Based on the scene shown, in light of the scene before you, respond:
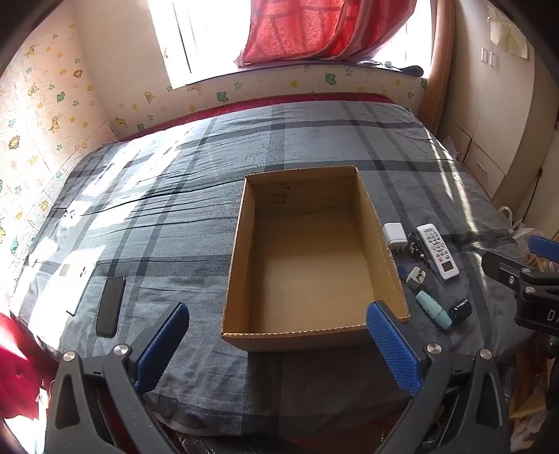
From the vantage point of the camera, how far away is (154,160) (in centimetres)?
77.3

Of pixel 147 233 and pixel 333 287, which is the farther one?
pixel 147 233

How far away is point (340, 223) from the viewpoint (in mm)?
437

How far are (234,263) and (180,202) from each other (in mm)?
383

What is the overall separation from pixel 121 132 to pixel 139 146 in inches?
28.80

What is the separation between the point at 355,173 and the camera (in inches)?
14.60

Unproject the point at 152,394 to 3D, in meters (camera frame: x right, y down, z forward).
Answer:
(-0.219, 0.271, 0.263)

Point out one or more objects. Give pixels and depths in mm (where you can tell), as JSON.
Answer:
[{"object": "red curtain", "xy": [307, 31]}, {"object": "grey plaid bedcover", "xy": [174, 209], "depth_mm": 558}, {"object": "open cardboard box", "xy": [384, 244], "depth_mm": 273}, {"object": "black phone", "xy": [111, 306], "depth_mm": 376}]

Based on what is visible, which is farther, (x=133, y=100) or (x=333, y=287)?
(x=133, y=100)

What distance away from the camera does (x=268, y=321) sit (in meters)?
0.344

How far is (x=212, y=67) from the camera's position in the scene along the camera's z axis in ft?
3.633

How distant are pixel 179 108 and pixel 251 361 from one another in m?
1.554

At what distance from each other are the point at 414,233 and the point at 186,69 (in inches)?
67.25

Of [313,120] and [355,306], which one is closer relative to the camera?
[355,306]

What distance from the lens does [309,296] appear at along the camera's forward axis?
1.173 ft

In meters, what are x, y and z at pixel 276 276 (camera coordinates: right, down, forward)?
(0.001, 0.064, 0.391)

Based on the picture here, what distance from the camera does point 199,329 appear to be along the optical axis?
13.20 inches

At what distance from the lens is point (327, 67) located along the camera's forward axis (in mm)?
980
